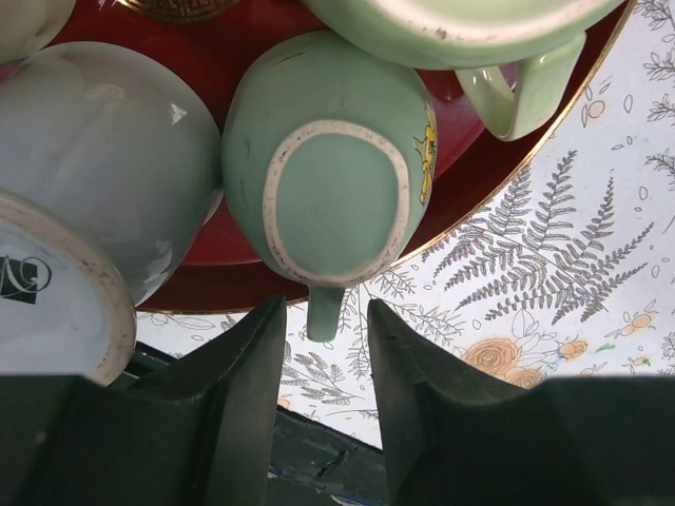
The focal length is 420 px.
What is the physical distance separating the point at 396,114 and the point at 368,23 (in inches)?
1.62

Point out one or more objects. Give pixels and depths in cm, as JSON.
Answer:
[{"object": "green mug", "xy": [332, 194], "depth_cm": 11.0}, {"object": "pale grey mug", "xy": [107, 201], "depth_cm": 10.7}, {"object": "red tray", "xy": [496, 174], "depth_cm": 16.6}]

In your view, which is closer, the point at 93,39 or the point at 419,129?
the point at 419,129

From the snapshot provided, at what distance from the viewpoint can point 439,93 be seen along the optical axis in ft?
0.54

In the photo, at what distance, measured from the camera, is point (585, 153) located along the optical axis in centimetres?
19.0

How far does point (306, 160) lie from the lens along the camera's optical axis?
10.8cm

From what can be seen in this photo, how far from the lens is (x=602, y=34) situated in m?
0.14

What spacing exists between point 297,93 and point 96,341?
81 mm

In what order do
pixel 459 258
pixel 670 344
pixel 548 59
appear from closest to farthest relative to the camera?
1. pixel 548 59
2. pixel 459 258
3. pixel 670 344

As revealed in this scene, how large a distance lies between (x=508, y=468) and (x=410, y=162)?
8.6 centimetres

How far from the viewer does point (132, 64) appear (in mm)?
140

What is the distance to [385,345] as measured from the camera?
0.343 feet

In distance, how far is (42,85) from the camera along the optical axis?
0.369ft

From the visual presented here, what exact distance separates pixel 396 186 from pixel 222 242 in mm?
110

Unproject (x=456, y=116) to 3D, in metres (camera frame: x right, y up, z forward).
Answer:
(0.052, 0.058, 0.170)

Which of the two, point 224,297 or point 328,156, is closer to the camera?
point 328,156

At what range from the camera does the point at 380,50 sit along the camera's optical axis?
0.272 ft

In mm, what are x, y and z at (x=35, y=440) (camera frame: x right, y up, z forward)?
(-22, -14, 31)
